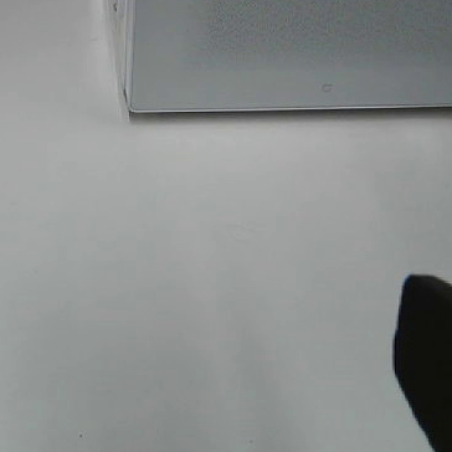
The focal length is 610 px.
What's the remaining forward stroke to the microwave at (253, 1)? 369 millimeters
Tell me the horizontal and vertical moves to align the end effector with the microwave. Right by 80 millimeters / up by 23 millimeters
